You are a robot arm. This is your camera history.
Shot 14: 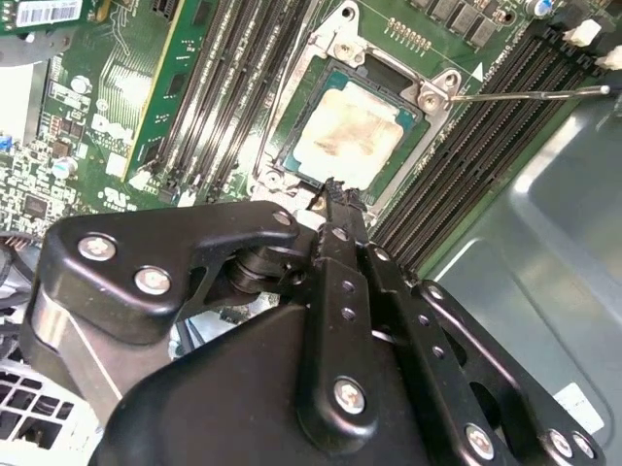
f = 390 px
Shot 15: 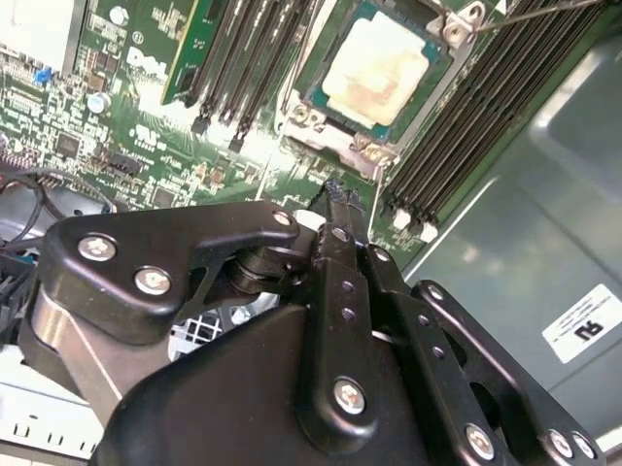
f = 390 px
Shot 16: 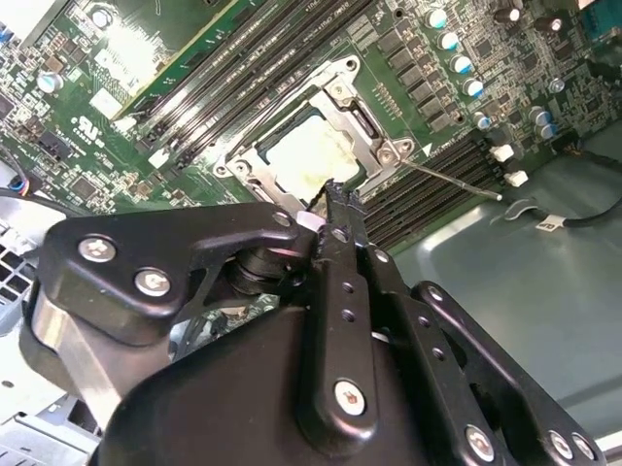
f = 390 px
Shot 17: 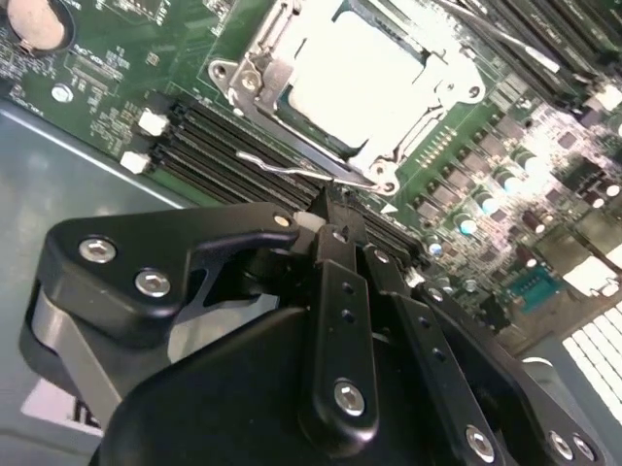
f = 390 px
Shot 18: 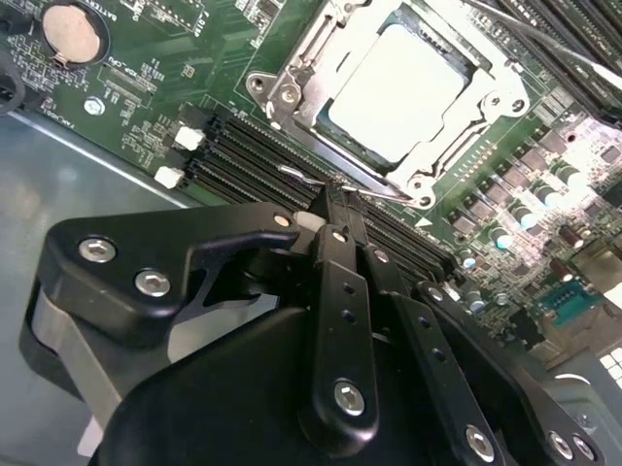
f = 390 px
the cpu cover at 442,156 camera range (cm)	16.8
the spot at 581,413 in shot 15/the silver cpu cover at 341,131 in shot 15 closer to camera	spot at 581,413 in shot 15
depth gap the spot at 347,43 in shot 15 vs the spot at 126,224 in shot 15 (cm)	10.4
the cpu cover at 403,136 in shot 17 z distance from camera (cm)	17.1
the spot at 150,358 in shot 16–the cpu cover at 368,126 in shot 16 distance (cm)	17.6
